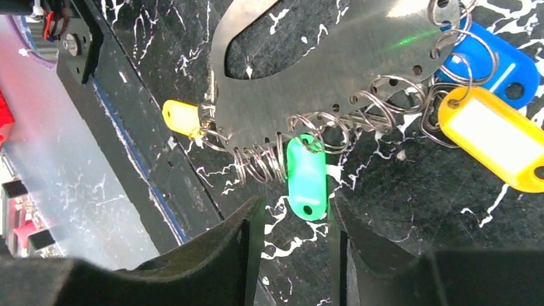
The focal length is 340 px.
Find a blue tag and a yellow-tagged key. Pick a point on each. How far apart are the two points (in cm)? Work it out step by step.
Blue tag: at (514, 83), depth ~ 11.5 cm
Yellow-tagged key: at (523, 155), depth ~ 11.6 cm
Gap in the image plane ~ 2.5 cm
Depth gap = 11.6 - 11.5 = 0.1 cm
Total distance = sqrt(gap in the image plane**2 + depth gap**2) = sqrt(2.5**2 + 0.1**2) = 2.5 cm
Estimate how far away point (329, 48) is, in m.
0.155
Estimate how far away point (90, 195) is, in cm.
40.7
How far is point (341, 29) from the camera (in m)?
0.150
